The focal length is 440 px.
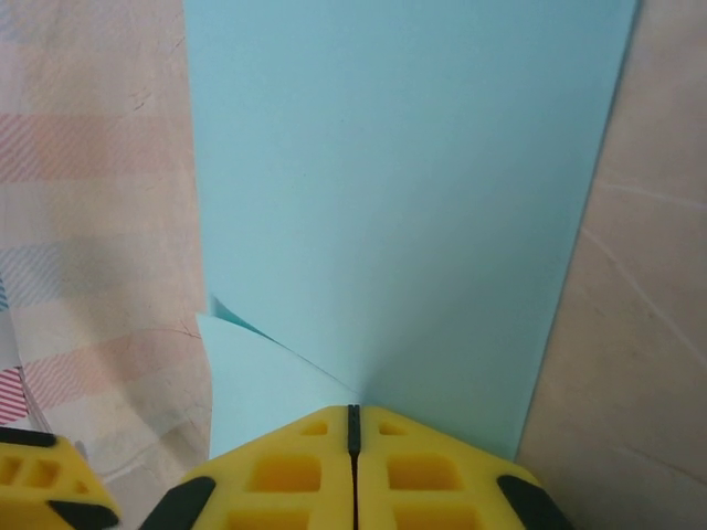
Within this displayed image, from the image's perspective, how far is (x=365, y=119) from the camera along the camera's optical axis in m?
0.077

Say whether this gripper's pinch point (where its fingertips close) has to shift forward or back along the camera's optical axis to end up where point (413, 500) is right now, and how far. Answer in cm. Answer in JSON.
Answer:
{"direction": "back", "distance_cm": 3.6}

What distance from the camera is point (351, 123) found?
0.261 ft

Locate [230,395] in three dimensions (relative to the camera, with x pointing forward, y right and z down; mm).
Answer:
(138, -38, 41)

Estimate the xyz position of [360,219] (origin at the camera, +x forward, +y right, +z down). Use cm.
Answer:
(8.3, 0.2, -0.9)

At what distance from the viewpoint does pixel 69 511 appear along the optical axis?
15.9 cm

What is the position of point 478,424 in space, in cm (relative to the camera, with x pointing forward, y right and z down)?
(7.3, 2.2, 2.7)

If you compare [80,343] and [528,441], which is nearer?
[528,441]

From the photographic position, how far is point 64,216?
0.248 metres

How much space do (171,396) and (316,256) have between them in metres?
0.122

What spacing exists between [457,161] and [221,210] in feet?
0.244

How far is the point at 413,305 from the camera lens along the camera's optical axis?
0.078m

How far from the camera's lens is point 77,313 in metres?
0.275

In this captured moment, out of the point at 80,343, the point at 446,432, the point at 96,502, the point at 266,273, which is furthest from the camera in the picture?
the point at 80,343

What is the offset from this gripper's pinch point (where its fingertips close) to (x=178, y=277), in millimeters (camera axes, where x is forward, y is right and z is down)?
(56, -60, -31)

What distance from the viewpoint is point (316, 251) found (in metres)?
0.094

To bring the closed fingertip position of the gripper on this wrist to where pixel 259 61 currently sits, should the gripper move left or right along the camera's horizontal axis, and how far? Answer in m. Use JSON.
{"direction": "left", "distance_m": 0.021}

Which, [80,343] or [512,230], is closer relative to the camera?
[512,230]

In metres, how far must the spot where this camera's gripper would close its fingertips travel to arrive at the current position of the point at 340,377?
0.012

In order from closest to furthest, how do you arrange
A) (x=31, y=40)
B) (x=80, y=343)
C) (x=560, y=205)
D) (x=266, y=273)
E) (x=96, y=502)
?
1. (x=560, y=205)
2. (x=266, y=273)
3. (x=96, y=502)
4. (x=31, y=40)
5. (x=80, y=343)

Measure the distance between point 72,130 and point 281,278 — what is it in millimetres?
165

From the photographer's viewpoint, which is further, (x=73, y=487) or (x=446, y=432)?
(x=73, y=487)

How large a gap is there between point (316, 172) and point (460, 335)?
0.043 m

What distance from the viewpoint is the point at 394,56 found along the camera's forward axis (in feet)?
0.229

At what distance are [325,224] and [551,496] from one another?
0.062m

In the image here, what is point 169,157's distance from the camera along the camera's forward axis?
0.136 meters

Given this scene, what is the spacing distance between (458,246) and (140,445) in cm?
22.7
